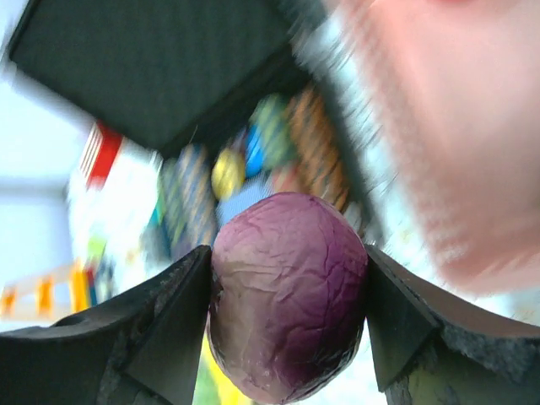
is the point at (293, 77) further away than 80 centimeters from cam
True or false?
False
Tell me the distance from the viewpoint to the point at (434, 335).
7.1 centimeters
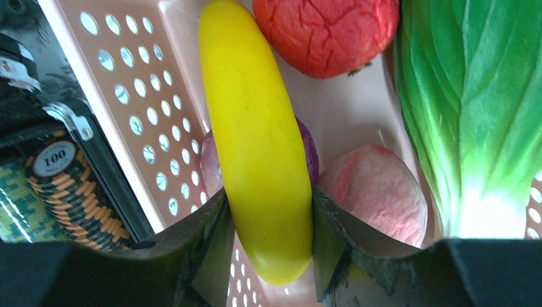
is the point at (29, 56) further away than 6 centimeters from cam
True or false?
True
Tell me the distance from the viewpoint to the point at (28, 5).
17.5 centimeters
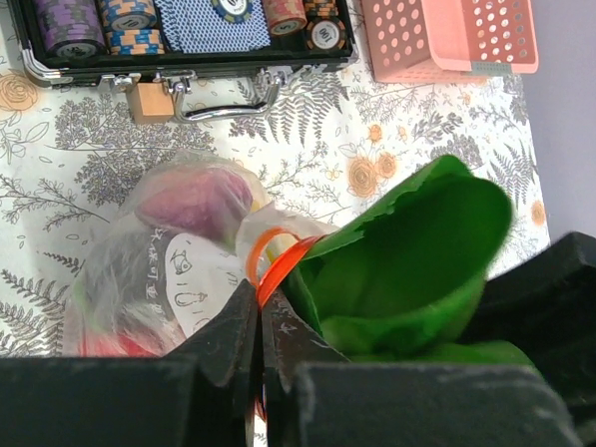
is the point at (165, 130) further away than 26 centimeters from cam
True or false?
True
Tell me the distance from the viewpoint to the point at (101, 70).
29.1 centimeters
